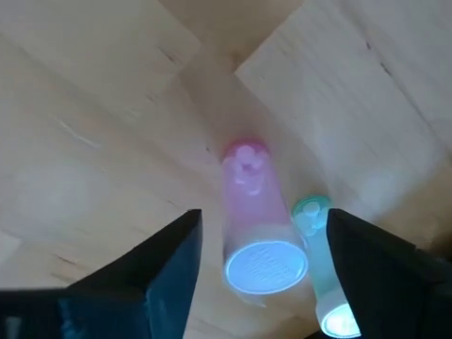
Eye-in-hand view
In the gripper's frame of reference, is the pink bottle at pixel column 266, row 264 up or down from the jaws' axis, and how much in cm? Leave out the unit. Count up as positive.
=> -0.8
How far across, left or right, is the pink bottle from the jaws in cm? Leave out the unit. Positive means left.
=> 0.3
Range to the pink bottle in cm? Leave out the unit.
=> 9.8
